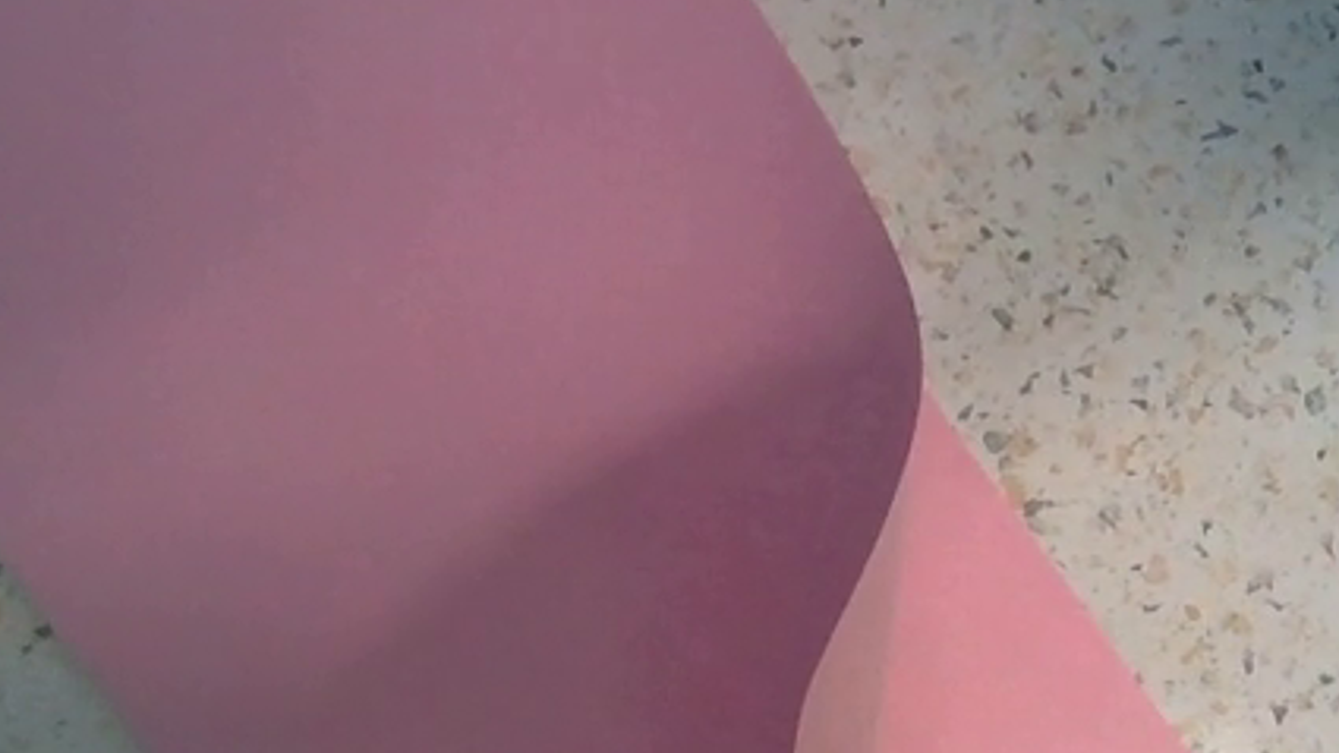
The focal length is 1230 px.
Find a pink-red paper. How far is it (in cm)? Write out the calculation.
Location: (316, 187)
Opposite edges: (47, 608), (818, 112)
Apparent size = sqrt((818 - 47)**2 + (608 - 112)**2) = 917 px
Real size ~ 10.6 cm
Depth = focal length * real size / apparent size = 1230 * 10.6 / 917 = 14.2 cm
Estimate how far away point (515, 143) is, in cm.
14.7
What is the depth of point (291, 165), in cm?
14.1
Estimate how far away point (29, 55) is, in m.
0.137
